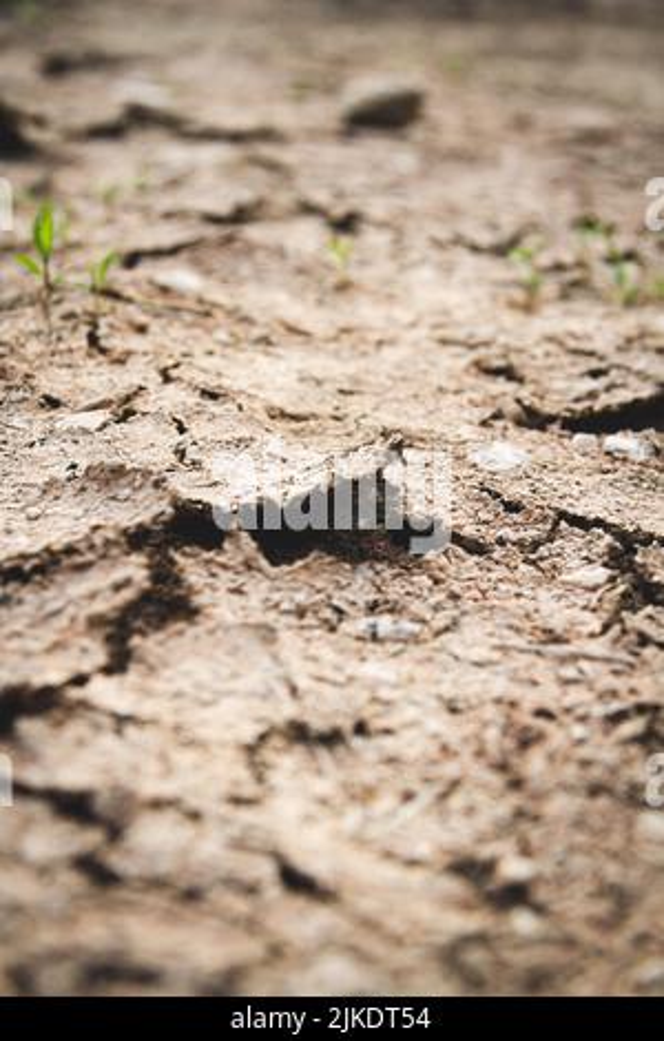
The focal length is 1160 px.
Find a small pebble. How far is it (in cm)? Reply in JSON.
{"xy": [381, 105], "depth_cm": 59.5}
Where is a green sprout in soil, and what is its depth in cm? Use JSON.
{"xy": [43, 255], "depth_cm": 43.4}
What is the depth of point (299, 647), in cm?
34.5
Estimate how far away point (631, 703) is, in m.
0.337
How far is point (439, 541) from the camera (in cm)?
37.2
